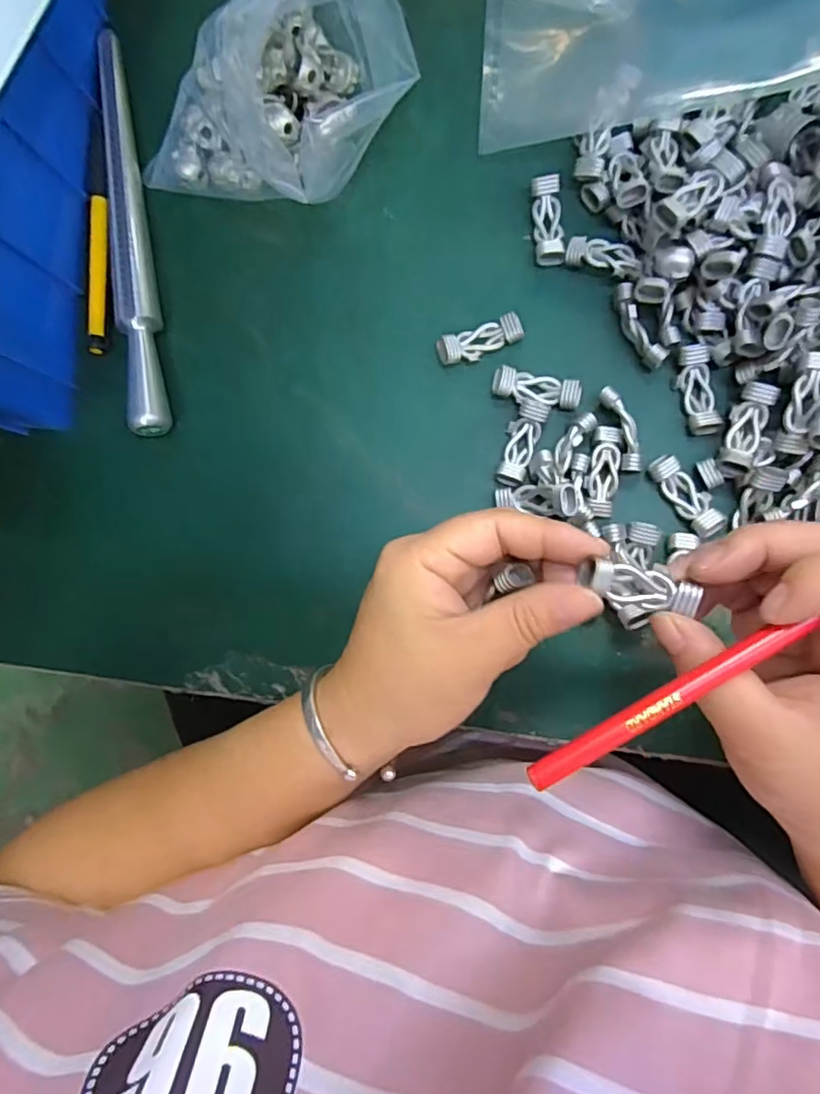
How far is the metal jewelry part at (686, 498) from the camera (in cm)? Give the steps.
Endpoints: (654, 460), (720, 535)
Physical span ≈ 5.1 cm
Span in the image = √((720 − 654)² + (535 − 460)²) = 100 px
Focal length ≈ 590 px
Depth = focal length × physical span / span in the image = 590 × 5.1 / 100 = 30.1 cm
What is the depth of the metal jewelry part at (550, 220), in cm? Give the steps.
Endpoints: (543, 175), (551, 267)
Physical span ≈ 4.9 cm
Span in the image = √((551 − 543)² + (267 − 175)²) = 92 px
Depth = focal length × physical span / span in the image = 590 × 4.9 / 92 = 31.4 cm
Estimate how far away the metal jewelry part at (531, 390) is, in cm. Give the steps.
Endpoints: (492, 381), (580, 399)
Physical span ≈ 4.7 cm
Span in the image = √((580 − 492)² + (399 − 381)²) = 90 px
Depth = focal length × physical span / span in the image = 590 × 4.7 / 90 = 30.8 cm
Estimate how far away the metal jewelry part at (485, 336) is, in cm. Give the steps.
Endpoints: (437, 356), (522, 326)
Physical span ≈ 4.8 cm
Span in the image = √((522 − 437)² + (356 − 326)²) = 90 px
Depth = focal length × physical span / span in the image = 590 × 4.8 / 90 = 31.5 cm
